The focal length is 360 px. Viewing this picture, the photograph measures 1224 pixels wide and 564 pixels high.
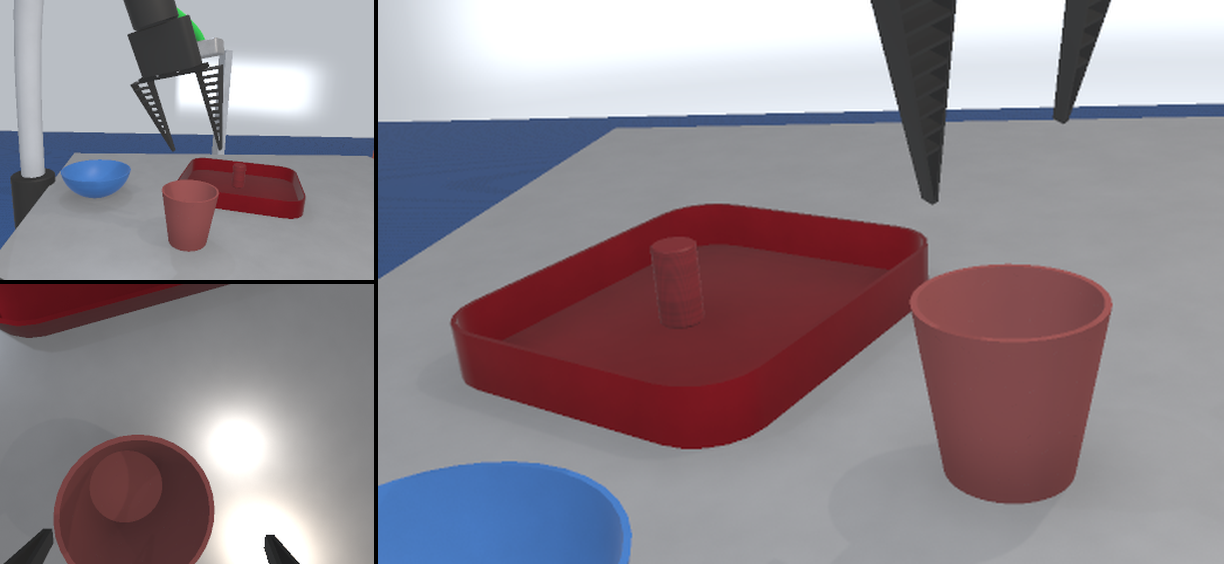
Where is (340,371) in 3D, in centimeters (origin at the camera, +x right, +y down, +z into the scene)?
(13.4, -4.6, 32.4)

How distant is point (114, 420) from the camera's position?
10.96 inches

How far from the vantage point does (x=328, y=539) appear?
32.4cm

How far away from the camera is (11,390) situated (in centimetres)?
26.1

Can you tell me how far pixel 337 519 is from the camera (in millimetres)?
326

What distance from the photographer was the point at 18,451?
262 mm

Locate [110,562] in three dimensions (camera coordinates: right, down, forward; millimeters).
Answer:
(-47, 84, 218)

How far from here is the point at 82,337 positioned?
27.2 centimetres

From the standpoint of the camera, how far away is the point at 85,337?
0.272 m

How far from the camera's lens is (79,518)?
22.8 cm

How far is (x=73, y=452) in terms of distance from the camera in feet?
0.892

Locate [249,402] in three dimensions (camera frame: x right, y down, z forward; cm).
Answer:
(5.2, -1.8, 30.4)
